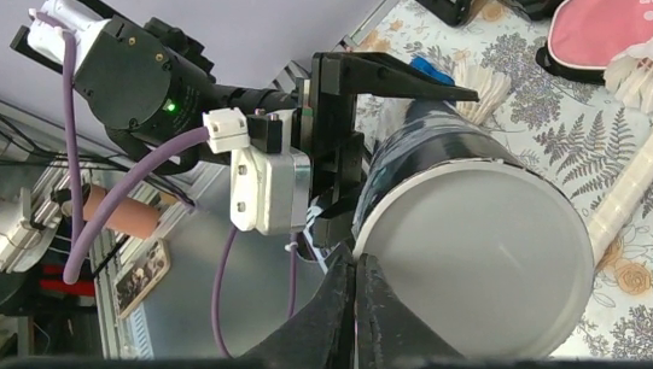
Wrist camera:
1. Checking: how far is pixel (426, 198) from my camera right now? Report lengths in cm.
13.6 cm
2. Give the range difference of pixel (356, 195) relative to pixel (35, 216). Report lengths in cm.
-99.8 cm
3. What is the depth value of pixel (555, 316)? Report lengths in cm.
13.9 cm
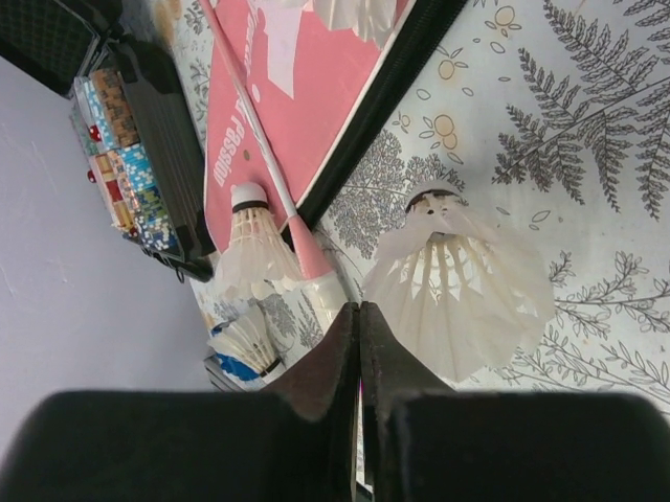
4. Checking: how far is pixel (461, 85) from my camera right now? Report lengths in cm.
19.0 cm
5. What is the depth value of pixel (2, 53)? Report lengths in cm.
62.0 cm
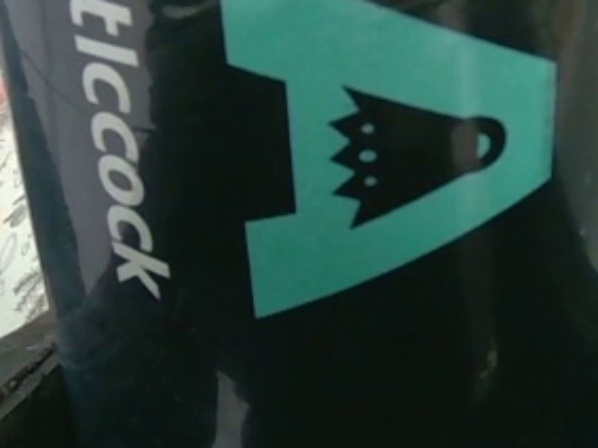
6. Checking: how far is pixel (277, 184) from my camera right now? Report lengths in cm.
6.6 cm
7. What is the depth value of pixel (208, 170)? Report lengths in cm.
6.7 cm
